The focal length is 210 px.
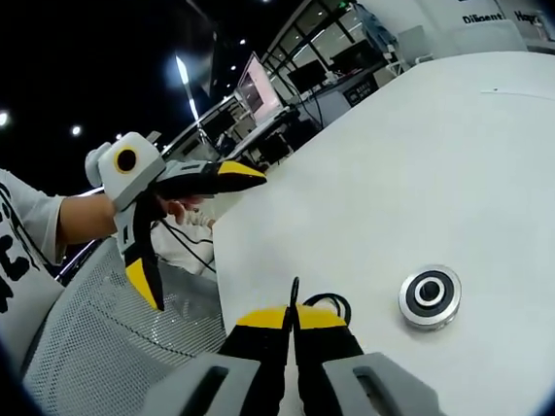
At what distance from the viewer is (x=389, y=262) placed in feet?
0.48

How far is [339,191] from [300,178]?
0.462ft

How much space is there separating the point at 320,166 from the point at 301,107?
2240mm

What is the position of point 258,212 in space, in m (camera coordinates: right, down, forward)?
(-0.039, 0.009, 0.412)

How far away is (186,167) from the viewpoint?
21.3 cm

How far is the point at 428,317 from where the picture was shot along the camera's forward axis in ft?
0.26

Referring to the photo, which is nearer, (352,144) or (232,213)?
(352,144)

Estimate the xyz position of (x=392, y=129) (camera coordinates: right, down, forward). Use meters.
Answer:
(0.211, -0.146, 0.320)

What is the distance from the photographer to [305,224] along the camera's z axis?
0.898 ft

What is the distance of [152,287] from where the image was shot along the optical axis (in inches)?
5.00

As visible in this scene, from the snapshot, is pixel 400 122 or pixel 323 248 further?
pixel 400 122

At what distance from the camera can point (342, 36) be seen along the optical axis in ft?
8.02

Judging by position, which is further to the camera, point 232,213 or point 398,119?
point 232,213

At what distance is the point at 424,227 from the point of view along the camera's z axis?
145 mm

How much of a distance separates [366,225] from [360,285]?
0.07 meters

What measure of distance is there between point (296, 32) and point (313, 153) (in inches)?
162.85

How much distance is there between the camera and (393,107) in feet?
1.32
